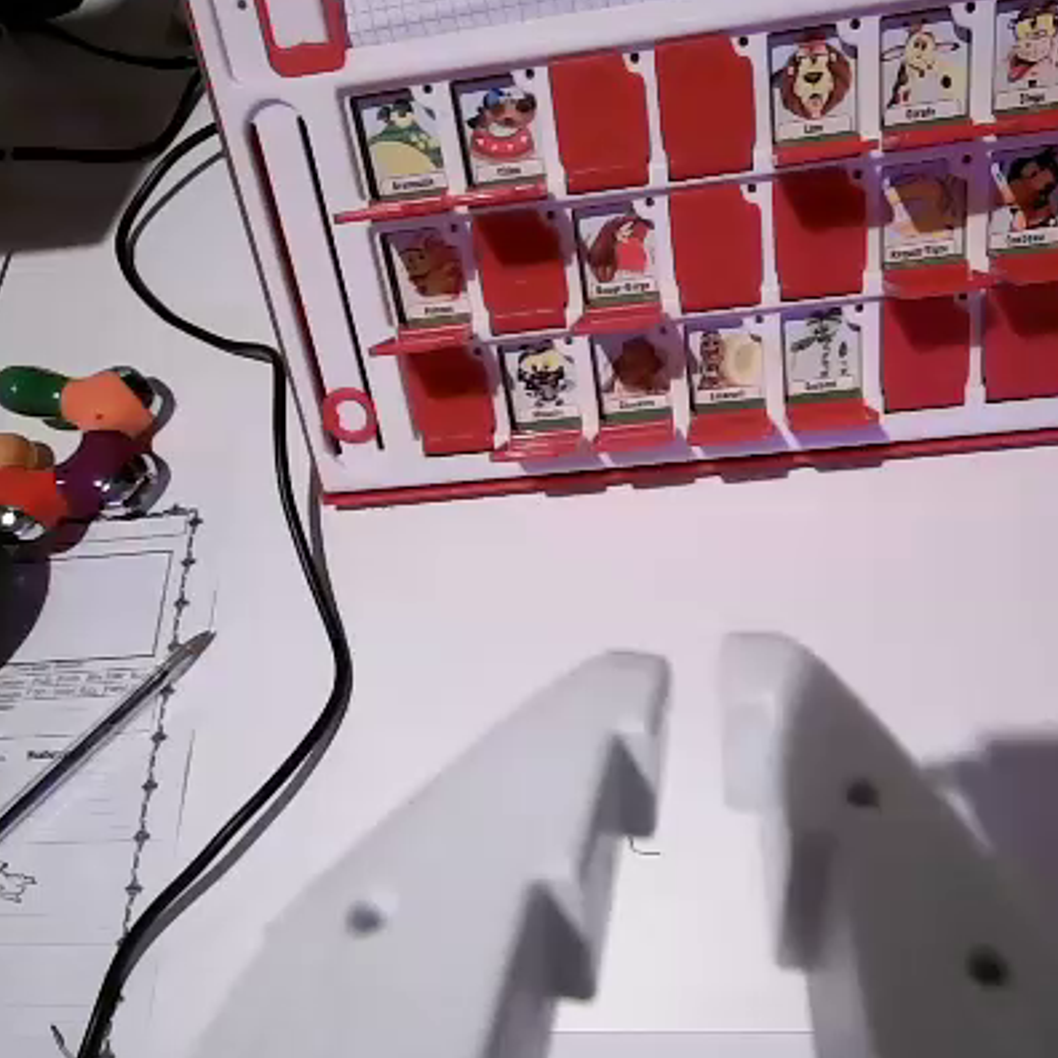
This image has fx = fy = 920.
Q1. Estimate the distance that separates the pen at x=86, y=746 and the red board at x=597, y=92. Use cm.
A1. ~27.0 cm

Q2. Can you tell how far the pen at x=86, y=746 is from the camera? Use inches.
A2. Looks like 12.5 in.

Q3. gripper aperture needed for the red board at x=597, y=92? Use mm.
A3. I'd say 27 mm.

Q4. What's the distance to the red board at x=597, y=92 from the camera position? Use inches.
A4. 10.6 in.

